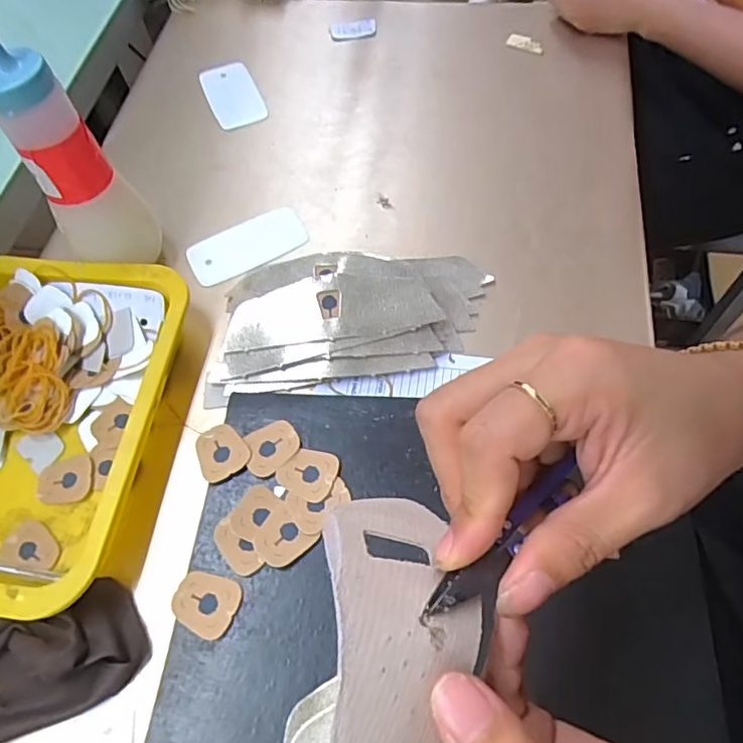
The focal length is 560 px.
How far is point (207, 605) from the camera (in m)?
0.33
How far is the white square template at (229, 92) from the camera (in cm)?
59.5
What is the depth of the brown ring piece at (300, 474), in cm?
36.6
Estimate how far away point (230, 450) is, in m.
0.38
